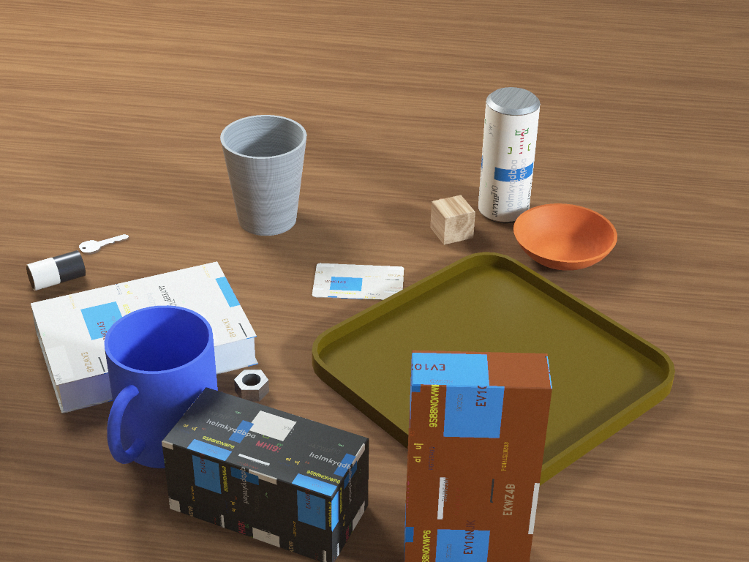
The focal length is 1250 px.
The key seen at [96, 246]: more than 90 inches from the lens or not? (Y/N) N
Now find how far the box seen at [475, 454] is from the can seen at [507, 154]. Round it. about 18 inches
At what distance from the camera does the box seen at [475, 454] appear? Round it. about 33 inches
